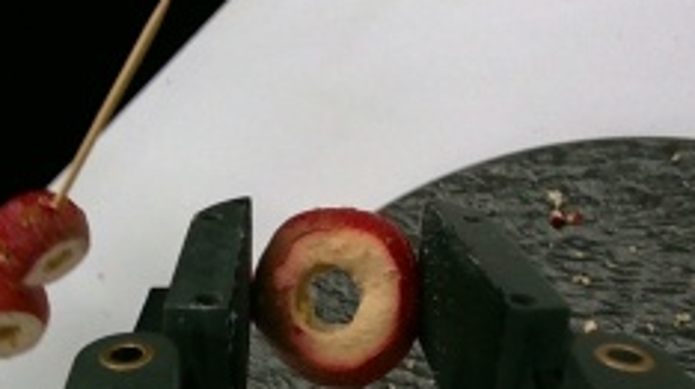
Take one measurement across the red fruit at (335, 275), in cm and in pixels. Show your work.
True size ≈ 2.9 cm
Edges: (335, 209), (335, 384)
Size in the image = 384 − 209 = 175 px
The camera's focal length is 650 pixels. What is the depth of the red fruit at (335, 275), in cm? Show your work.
Distance = focal length × true size / size in the image = 650 × 2.9 / 175 = 10.8 cm
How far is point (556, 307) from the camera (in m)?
0.071
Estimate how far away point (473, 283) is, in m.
0.082
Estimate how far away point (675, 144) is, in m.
0.186
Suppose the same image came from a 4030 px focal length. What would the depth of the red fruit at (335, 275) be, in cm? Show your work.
Distance = focal length × true size / size in the image = 4030 × 2.9 / 175 = 66.8 cm
